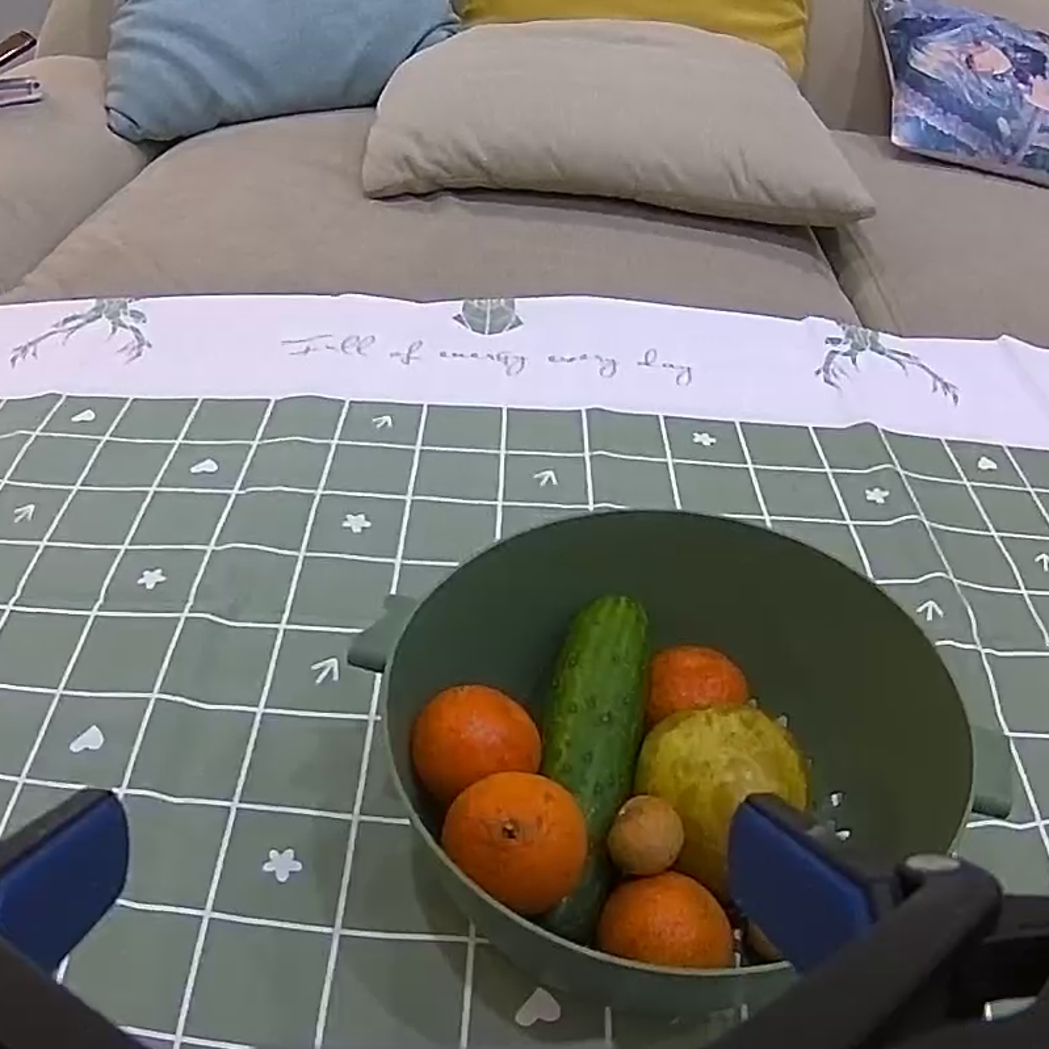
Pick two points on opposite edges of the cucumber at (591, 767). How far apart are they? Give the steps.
Real size ≈ 3.2 cm
Edges: (543, 759), (632, 774)
Apparent size = √((632 − 543)² + (774 − 759)²) = 90 px
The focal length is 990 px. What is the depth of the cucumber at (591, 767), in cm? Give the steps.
Distance from the camera = focal length × real size ÷ apparent size = 990 × 3.2 ÷ 90 = 35.2 cm
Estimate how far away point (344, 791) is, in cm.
37.9
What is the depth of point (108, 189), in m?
0.991
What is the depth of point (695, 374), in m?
0.622
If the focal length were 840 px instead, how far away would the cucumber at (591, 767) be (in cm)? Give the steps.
Distance from the camera = focal length × real size ÷ apparent size = 840 × 3.2 ÷ 90 = 29.9 cm
